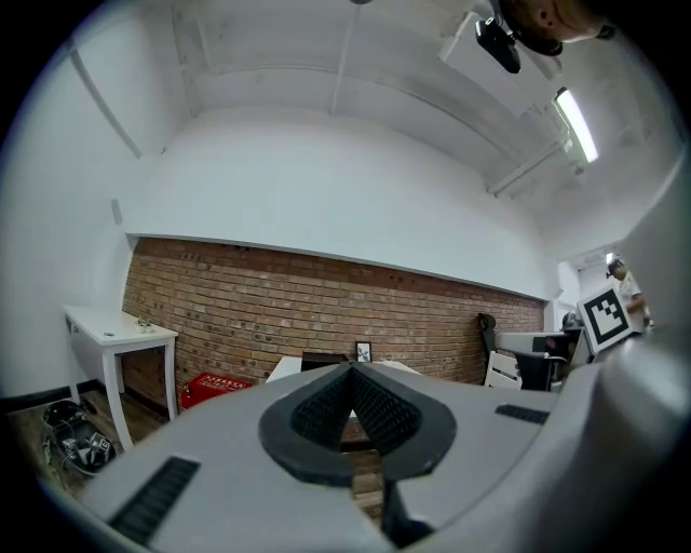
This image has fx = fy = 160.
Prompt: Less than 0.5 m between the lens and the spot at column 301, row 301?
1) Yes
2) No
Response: 2)

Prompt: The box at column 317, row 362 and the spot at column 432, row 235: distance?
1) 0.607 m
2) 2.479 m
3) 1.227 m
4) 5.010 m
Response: 3)

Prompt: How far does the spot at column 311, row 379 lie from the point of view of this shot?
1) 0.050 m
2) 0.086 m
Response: 2)

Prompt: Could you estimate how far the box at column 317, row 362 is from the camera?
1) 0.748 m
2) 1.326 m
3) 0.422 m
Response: 1)

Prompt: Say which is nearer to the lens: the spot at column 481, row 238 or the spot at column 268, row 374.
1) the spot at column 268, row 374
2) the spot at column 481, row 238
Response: 1)

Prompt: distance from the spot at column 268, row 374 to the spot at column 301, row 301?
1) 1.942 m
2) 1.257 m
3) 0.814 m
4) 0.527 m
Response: 4)

